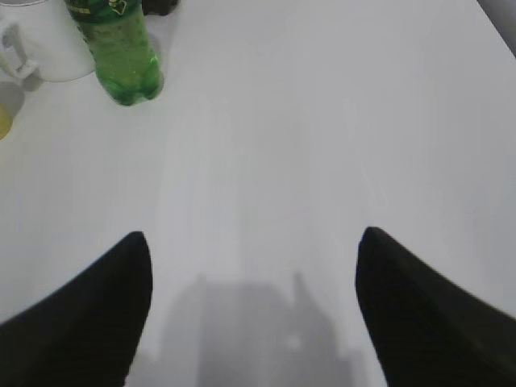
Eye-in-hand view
Prompt: If I put my fingers on the right side of the sprite located at column 117, row 48, from the camera's view, are they between the sprite located at column 117, row 48 and the white mug located at column 36, row 44?
Response: no

Prompt: Suppose the sprite located at column 117, row 48 gets packed so it sits right over the white mug located at column 36, row 44. In the photo, does the sprite located at column 117, row 48 move right or left?
Response: left

